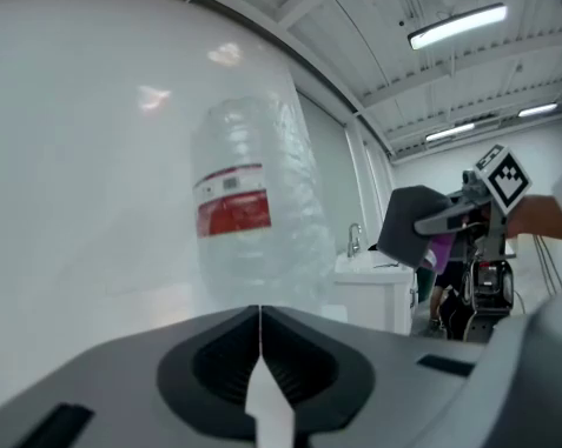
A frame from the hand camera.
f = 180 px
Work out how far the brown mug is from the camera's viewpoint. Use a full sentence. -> I can't tell, because I don't see any brown mug.
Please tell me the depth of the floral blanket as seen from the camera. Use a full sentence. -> This photo doesn't show any floral blanket.
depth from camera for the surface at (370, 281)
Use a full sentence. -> The camera is separated from the surface at (370, 281) by 80.2 cm.
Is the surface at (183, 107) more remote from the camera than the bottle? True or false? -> true
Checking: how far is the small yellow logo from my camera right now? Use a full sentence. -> I can't spot any small yellow logo.
